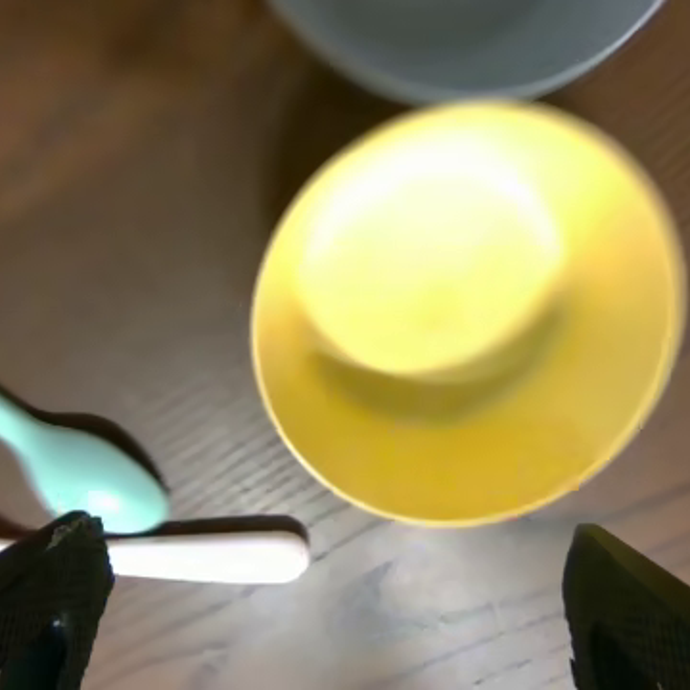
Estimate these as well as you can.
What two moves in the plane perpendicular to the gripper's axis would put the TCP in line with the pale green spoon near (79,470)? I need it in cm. left 8.4 / down 5.4
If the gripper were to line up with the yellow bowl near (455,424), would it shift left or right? right
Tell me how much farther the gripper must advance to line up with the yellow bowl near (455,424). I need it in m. 0.108
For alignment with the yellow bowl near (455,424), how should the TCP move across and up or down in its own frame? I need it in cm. right 4.2 / down 4.1
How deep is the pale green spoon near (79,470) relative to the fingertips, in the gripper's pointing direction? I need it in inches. 3.9
